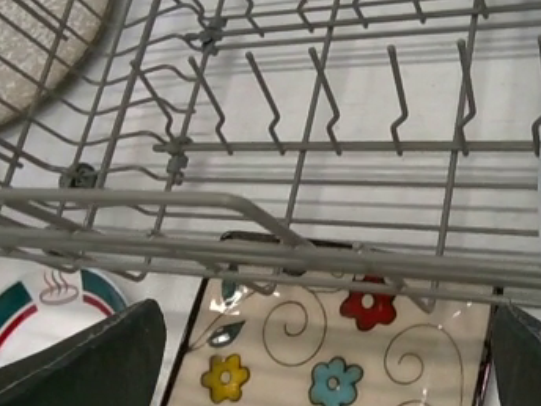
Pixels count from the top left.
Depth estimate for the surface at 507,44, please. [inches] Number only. 16.4
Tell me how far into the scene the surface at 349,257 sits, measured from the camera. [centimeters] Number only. 24.9
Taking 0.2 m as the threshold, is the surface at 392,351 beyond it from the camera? yes
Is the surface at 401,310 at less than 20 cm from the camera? no
